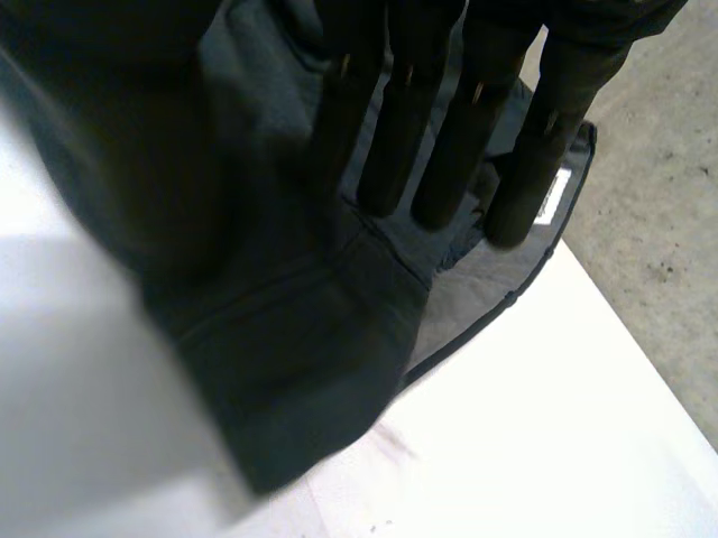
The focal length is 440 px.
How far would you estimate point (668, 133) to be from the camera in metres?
0.518

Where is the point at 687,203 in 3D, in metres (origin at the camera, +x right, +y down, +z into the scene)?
(0.390, -0.073, 0.514)

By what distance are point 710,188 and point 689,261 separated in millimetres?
85

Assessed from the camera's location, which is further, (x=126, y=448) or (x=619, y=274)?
(x=619, y=274)

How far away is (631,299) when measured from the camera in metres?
0.559

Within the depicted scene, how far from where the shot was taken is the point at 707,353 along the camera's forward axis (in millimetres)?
505

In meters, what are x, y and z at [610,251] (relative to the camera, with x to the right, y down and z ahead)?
(0.334, -0.018, 0.574)

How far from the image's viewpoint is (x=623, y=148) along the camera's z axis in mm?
554

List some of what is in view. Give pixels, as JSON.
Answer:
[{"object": "label", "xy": [550, 202]}, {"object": "garment", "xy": [293, 325]}]

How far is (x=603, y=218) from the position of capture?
577 mm

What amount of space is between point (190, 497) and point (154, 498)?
12mm

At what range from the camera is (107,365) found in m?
0.157

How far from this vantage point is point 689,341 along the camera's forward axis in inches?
20.35

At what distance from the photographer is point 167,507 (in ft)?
0.484

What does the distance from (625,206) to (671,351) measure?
0.185 m

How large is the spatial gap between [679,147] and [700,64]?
3.56 inches

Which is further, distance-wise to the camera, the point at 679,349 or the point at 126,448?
the point at 679,349
